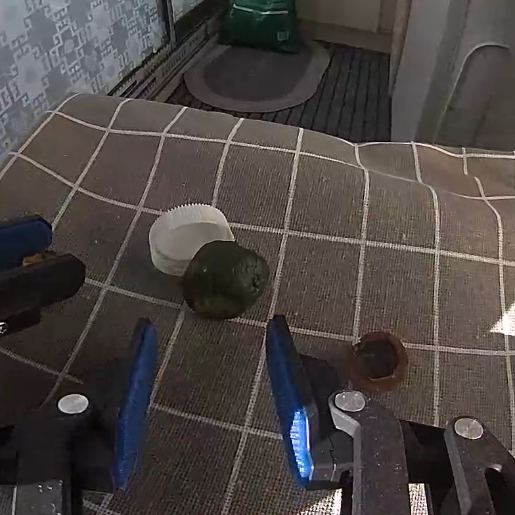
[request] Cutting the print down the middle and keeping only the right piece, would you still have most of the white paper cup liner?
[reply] no
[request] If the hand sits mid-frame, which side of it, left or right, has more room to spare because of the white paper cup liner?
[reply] right
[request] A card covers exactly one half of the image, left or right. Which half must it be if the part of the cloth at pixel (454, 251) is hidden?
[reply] right
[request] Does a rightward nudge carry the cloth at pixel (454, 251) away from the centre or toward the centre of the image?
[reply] away from the centre
